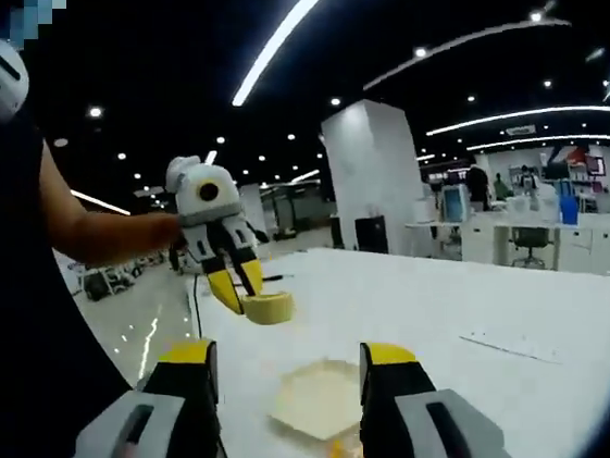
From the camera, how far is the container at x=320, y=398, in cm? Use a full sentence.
From the lens, the container at x=320, y=398 is about 36.3 cm away.

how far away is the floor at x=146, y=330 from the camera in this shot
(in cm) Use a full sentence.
The distance from the camera to the floor at x=146, y=330 is 257.3 cm.

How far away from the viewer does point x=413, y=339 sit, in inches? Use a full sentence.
The camera is separated from point x=413, y=339 by 19.8 in.

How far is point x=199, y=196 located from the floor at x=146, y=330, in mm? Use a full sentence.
Going straight from point x=199, y=196 to the floor at x=146, y=330 covers 3566 mm.

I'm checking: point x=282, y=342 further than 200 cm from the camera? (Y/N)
N

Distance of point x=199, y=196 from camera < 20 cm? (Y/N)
N

